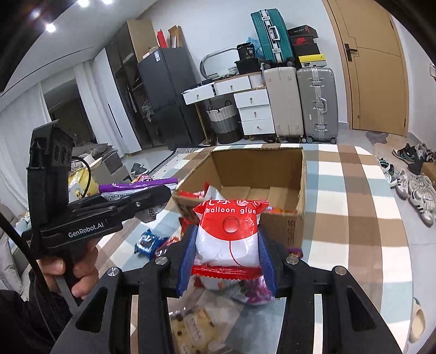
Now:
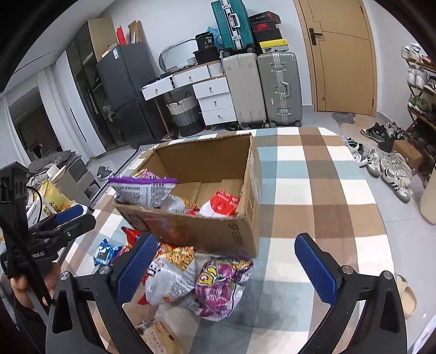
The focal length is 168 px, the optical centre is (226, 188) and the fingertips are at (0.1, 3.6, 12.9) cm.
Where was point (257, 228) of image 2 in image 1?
[303, 230]
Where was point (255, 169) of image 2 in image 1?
[305, 178]
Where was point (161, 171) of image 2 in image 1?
[213, 173]
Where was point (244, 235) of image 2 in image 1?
[297, 232]
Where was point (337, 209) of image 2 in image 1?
[369, 221]
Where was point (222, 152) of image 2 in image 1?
[275, 161]
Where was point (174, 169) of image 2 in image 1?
[227, 172]
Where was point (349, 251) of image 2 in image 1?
[376, 257]
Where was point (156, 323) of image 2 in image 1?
[198, 310]
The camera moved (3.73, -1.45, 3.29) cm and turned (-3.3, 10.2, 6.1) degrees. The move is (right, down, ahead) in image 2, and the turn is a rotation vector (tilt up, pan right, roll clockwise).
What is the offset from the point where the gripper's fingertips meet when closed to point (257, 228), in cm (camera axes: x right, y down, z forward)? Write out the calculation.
In image 1: (303, 230)
Lens distortion: too large to triangulate
Depth: about 21.5 cm
Right of the camera: about 4.2 cm
Down from the camera: about 5.3 cm
Offset = (right, down, depth) - fingertips = (4.2, 5.3, 21.5) - (0.1, 3.6, 12.9) = (4.1, 1.7, 8.6) cm
Would the fingertips close on that exact spot? no
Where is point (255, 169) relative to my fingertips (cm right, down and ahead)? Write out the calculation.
In image 1: (305, 178)
Lens distortion: too large to triangulate
Depth: about 23.1 cm
Right of the camera = (x - centre x) * depth / focal length = (255 - 226) * 23.1 / 168 = 4.0 cm
Down from the camera = (y - centre y) * depth / focal length = (169 - 188) * 23.1 / 168 = -2.6 cm
Offset = (right, down, depth) - fingertips = (4.0, -2.6, 23.1) - (0.1, 3.6, 12.9) = (3.9, -6.2, 10.2) cm
Would the fingertips close on that exact spot? no
